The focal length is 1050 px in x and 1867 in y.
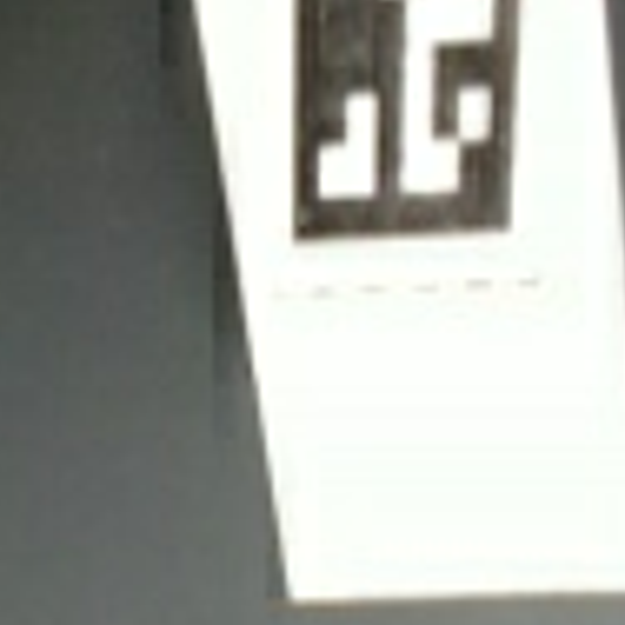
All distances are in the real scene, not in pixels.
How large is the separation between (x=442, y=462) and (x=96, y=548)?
2.11 inches

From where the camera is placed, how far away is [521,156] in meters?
0.10

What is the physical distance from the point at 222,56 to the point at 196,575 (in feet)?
0.18

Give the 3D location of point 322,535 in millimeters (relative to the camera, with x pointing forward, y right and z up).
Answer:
(104, 1, -12)

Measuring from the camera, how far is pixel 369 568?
105 millimetres

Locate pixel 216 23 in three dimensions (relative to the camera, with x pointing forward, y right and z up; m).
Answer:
(0.097, -0.009, 0.015)

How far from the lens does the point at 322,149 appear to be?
0.325 ft

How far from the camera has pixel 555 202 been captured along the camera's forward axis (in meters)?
0.10

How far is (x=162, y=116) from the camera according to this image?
0.13m

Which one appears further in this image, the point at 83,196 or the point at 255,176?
the point at 83,196

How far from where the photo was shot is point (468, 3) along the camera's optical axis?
0.10m

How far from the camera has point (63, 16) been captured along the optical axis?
12.7cm

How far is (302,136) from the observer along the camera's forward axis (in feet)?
0.32

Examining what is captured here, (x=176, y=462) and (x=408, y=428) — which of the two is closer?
(x=408, y=428)

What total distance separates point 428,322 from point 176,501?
48 mm

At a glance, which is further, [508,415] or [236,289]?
[236,289]

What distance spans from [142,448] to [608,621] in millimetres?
64

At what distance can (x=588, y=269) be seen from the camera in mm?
103

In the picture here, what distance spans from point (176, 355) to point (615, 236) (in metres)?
0.06

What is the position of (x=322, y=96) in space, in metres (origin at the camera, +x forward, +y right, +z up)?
(0.099, 0.001, 0.011)
